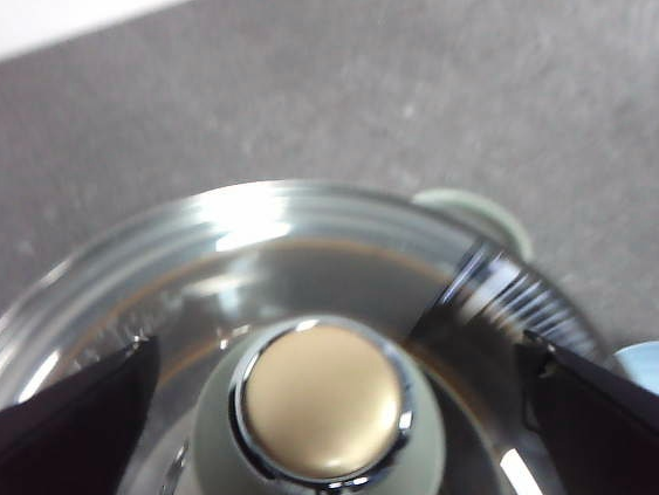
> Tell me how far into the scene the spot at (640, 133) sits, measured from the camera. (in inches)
19.5 inches.
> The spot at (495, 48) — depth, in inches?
It's roughly 22.3 inches from the lens.
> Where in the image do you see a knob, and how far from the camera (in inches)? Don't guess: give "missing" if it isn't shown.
(322, 411), 5.3 inches
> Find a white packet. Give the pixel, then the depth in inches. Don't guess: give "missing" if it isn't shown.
missing
